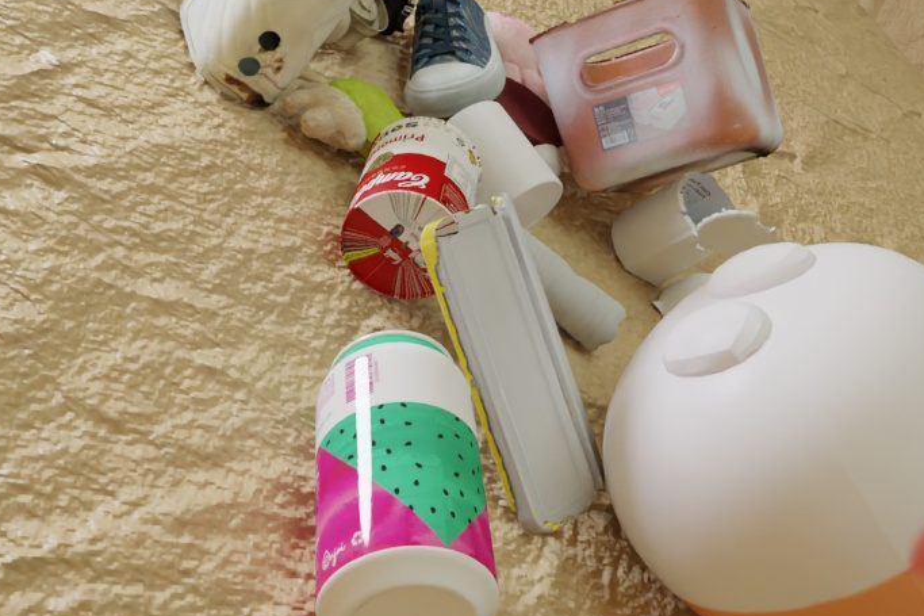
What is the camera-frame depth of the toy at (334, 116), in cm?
96.0
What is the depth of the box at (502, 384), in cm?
81.0
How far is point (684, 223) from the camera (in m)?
1.070
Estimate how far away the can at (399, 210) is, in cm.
88.3
